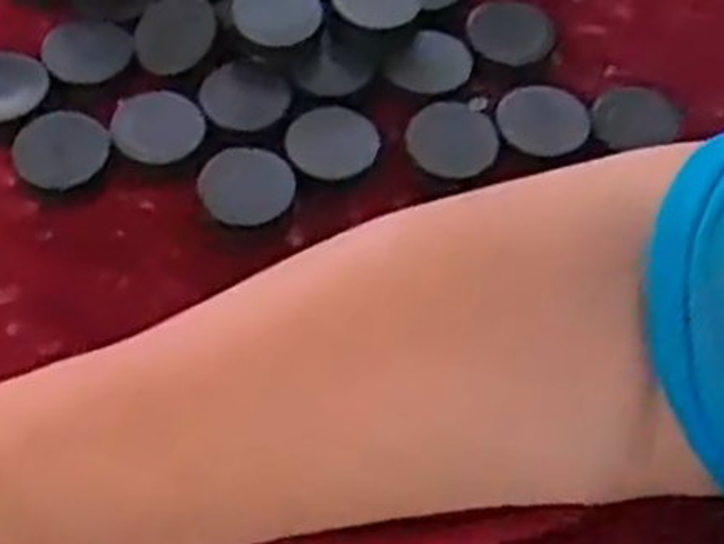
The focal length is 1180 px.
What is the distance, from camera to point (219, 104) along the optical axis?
16.24 inches

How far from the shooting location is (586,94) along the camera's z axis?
0.433 meters

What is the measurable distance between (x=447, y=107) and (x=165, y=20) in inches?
4.22

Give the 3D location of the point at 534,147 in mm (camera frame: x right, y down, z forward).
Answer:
(61, -44, 417)

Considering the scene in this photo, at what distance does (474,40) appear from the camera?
435 millimetres

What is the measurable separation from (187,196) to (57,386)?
5.22 inches

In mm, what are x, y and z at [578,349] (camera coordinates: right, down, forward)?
(56, 20, 311)

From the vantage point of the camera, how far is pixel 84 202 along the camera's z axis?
0.388 m

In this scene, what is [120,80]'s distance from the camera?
42.0 cm

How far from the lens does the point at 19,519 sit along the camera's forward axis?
0.812ft

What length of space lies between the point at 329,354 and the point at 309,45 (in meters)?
0.161

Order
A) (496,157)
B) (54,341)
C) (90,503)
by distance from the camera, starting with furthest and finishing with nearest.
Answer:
(496,157) > (54,341) > (90,503)

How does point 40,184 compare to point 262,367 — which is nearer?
point 262,367

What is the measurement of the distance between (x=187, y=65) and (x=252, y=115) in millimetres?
32

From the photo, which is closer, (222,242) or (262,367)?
(262,367)

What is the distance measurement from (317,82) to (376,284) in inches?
5.10

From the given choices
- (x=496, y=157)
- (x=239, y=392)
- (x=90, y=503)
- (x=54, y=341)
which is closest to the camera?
(x=90, y=503)

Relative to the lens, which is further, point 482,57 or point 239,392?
point 482,57

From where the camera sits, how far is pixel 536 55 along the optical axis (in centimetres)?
44.1

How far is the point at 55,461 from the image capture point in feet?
0.838

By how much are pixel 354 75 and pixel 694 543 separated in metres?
0.193

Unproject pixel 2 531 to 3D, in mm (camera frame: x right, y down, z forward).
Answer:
(-75, 54, 246)

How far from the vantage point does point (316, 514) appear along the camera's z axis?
12.08 inches
